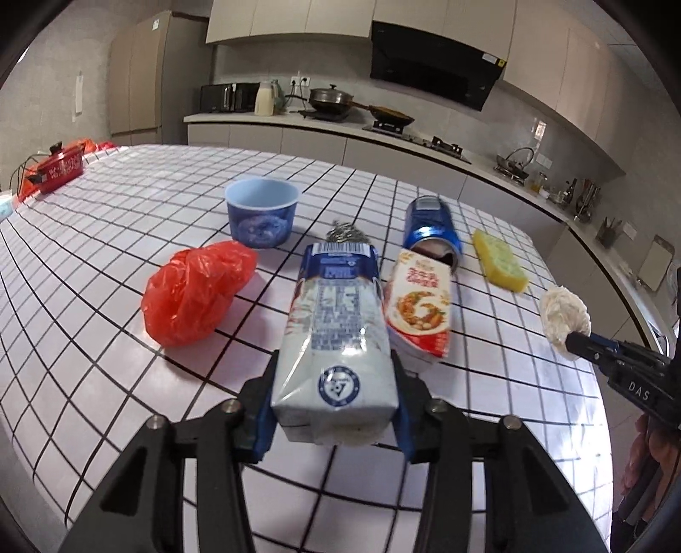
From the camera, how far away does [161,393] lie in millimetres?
131

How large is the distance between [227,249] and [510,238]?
0.491 meters

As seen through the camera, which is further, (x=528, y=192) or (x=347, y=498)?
(x=528, y=192)

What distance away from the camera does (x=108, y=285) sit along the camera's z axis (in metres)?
0.182

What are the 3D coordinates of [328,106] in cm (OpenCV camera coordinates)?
(-2.1, -124.9, 145.1)

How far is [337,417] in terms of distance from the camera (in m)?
0.081

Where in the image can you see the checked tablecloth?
(106, 238)

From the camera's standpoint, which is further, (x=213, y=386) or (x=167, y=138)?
(x=167, y=138)

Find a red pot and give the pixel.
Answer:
(57,167)

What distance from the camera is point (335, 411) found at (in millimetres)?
79

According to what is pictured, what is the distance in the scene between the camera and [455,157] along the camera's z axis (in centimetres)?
132.7

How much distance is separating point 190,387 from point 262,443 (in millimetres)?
101

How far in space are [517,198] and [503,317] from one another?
1.572 meters

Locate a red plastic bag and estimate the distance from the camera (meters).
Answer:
[193, 289], 0.135 meters

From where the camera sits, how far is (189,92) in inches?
55.62

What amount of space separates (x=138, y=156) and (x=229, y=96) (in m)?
1.452

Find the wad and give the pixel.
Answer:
[564, 314]

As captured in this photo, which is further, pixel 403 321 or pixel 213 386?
pixel 403 321

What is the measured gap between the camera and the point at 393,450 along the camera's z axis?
0.433 ft

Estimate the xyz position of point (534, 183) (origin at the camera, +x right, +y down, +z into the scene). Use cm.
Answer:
(163.4, -85.5, 148.8)

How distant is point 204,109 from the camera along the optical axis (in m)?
1.519

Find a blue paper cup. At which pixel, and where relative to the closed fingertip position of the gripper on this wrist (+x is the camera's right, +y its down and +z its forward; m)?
(261, 217), offset (-0.064, -0.101, 0.093)
